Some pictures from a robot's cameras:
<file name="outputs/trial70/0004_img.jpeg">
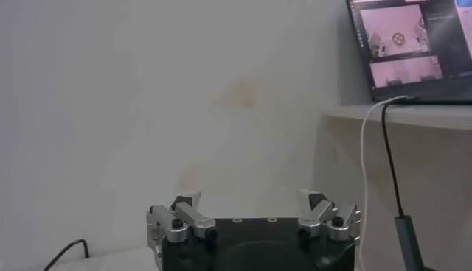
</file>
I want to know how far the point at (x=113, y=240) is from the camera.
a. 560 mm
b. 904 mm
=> a
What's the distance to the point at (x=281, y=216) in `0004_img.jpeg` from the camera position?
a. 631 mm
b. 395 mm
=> a
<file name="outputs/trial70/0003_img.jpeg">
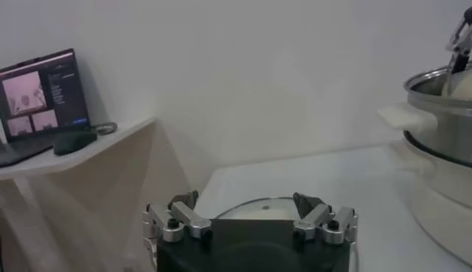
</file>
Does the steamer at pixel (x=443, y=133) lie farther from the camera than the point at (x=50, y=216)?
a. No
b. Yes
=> a
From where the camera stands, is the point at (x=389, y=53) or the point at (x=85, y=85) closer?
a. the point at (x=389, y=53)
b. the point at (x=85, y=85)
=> a
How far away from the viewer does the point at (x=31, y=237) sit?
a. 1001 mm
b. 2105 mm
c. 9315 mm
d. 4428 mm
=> a
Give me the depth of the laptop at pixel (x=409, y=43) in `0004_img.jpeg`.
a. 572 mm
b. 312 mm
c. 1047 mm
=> a
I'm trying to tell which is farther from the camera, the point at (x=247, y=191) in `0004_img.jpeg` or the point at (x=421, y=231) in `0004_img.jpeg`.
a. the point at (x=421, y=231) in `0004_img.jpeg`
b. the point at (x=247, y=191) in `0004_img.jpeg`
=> a
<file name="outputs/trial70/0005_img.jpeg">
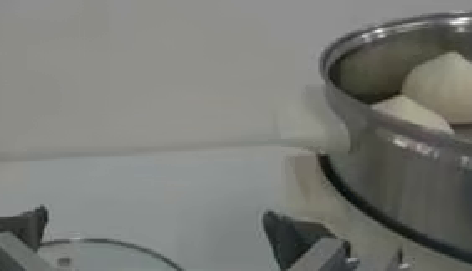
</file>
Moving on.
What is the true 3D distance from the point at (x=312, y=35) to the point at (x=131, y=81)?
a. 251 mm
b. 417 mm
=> a
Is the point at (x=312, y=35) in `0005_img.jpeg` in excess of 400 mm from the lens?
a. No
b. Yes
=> b
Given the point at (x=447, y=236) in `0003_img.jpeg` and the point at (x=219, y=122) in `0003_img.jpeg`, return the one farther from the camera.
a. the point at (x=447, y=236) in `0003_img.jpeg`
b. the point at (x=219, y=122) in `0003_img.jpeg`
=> b
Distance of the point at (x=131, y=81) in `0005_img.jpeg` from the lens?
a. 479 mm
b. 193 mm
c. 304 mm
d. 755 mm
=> d
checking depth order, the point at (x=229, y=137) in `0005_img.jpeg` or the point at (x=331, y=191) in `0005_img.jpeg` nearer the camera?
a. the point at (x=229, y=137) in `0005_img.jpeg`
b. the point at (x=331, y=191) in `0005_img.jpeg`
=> b
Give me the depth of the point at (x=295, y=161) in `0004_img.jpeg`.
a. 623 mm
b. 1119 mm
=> a
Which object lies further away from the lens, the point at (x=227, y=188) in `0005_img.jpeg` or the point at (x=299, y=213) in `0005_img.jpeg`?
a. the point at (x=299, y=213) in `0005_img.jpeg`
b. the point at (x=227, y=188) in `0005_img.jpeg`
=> b
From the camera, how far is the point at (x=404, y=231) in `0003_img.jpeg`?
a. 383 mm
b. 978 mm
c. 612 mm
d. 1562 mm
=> a
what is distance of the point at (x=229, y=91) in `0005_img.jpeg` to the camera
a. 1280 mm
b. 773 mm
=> b
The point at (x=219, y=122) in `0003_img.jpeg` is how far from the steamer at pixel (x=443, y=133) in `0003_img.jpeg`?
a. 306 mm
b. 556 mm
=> b
